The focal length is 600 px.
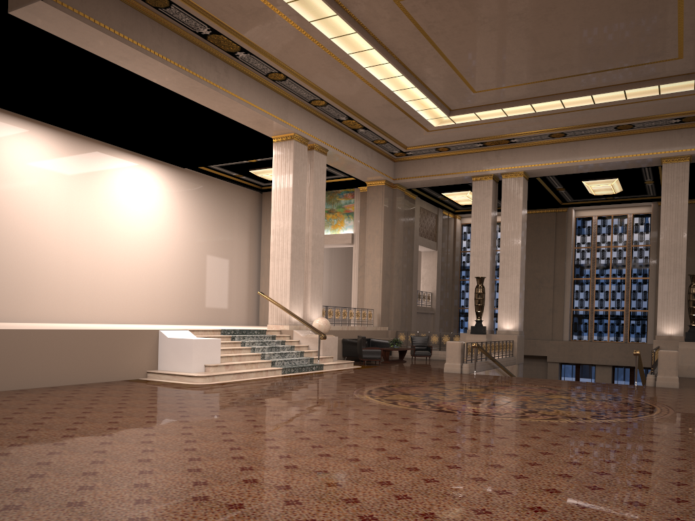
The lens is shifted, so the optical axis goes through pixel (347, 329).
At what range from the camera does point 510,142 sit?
19.5 metres

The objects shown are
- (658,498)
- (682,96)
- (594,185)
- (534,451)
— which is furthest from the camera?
(594,185)

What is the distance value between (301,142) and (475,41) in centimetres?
558

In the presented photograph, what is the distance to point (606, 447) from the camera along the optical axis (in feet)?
20.4

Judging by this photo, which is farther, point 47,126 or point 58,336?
point 47,126

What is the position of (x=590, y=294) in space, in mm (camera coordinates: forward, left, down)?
(25562, -10372, -1469)

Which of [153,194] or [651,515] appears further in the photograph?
[153,194]

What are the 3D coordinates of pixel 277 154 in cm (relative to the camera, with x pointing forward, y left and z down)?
(1666, 196, -487)

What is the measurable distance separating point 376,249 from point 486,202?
4161 millimetres

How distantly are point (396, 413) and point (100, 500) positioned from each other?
188 inches

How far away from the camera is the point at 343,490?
4348 millimetres

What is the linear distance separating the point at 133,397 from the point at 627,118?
15637 mm

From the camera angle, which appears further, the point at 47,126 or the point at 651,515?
the point at 47,126

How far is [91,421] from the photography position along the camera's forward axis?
22.6ft

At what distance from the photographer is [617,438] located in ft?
22.1

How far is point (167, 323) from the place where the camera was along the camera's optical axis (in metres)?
20.1

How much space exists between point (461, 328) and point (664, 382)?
50.8 feet

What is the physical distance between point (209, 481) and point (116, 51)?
33.6 ft

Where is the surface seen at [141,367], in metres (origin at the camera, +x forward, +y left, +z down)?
(11.74, 4.05, 0.75)

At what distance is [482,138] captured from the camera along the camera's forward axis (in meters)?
19.3

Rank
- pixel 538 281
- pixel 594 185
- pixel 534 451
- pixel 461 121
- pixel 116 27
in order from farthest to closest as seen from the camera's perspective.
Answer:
pixel 538 281
pixel 594 185
pixel 461 121
pixel 116 27
pixel 534 451

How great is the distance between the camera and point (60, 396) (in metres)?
8.90

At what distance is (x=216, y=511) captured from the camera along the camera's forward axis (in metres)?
3.80
